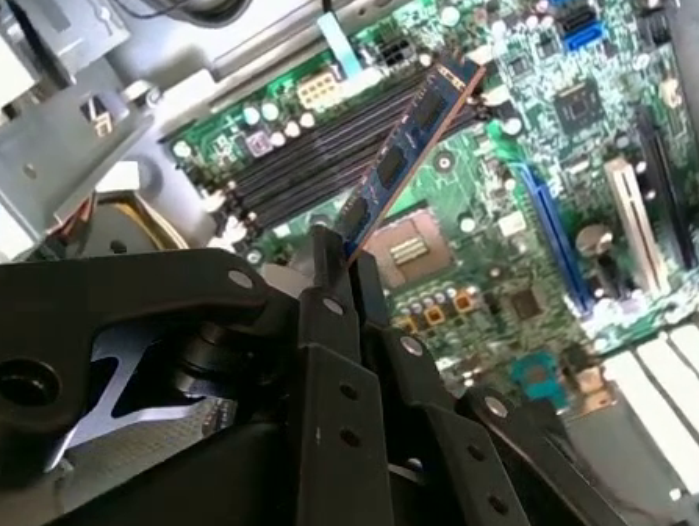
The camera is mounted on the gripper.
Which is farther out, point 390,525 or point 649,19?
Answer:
Point 649,19
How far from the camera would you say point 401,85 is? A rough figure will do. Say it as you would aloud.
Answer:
Thirty-one centimetres
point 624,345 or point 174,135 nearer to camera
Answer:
Point 174,135
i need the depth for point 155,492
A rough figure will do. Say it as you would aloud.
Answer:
Seven centimetres
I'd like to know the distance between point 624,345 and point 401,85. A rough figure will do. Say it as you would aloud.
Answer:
Twenty-two centimetres
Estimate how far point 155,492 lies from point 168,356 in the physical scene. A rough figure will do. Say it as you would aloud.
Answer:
Four centimetres
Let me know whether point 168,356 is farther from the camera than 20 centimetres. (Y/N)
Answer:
N
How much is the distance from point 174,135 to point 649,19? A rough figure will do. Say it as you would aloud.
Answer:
Twenty-four centimetres
